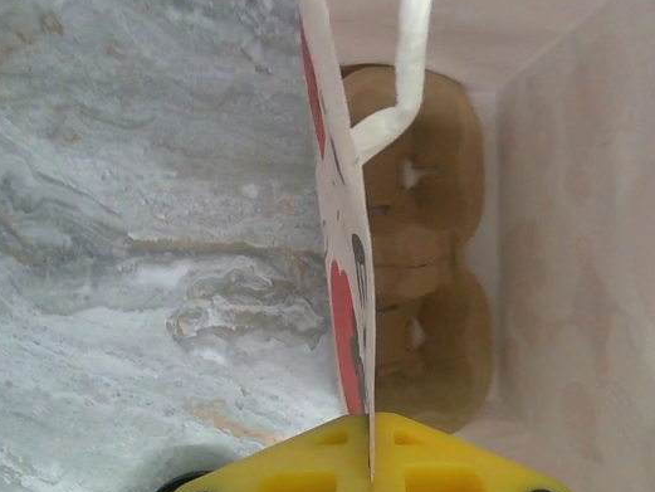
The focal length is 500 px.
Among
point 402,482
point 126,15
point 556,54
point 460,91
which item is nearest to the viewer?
point 402,482

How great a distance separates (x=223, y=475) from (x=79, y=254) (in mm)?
310

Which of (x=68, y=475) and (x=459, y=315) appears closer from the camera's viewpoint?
(x=459, y=315)

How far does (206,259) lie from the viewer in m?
0.342

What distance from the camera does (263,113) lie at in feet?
1.120

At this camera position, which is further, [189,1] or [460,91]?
[189,1]

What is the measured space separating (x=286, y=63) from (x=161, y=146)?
0.332 feet

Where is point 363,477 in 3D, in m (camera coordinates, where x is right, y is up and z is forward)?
(0.005, -0.031, 0.066)

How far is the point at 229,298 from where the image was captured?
0.343 metres

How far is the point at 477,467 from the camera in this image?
2.64 inches

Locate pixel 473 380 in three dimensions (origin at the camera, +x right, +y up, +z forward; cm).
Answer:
(8.6, -7.9, 28.3)

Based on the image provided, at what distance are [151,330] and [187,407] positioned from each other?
0.192 feet

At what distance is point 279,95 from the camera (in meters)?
0.341

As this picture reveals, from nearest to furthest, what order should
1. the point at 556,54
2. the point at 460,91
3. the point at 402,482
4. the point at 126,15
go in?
1. the point at 402,482
2. the point at 556,54
3. the point at 460,91
4. the point at 126,15

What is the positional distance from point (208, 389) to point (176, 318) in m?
0.053

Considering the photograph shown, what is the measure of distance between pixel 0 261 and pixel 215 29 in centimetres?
20.9

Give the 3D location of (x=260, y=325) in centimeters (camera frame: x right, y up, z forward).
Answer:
(-4.5, -5.5, 34.4)

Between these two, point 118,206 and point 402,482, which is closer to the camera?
point 402,482

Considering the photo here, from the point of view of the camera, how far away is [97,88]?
337mm

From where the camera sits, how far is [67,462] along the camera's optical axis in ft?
1.117

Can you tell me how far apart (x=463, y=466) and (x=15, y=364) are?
1.166 feet

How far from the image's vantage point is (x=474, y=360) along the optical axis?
0.288m

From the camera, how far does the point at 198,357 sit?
1.125 feet
